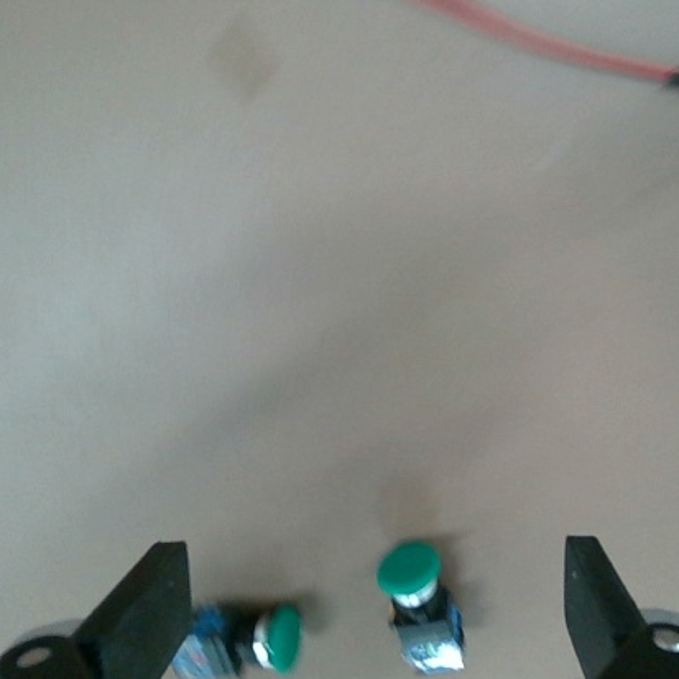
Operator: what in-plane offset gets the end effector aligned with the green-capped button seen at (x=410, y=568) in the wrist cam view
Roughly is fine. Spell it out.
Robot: right zero centimetres, then down eleven centimetres
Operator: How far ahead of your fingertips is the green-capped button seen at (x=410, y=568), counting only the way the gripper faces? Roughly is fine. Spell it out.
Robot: twenty centimetres
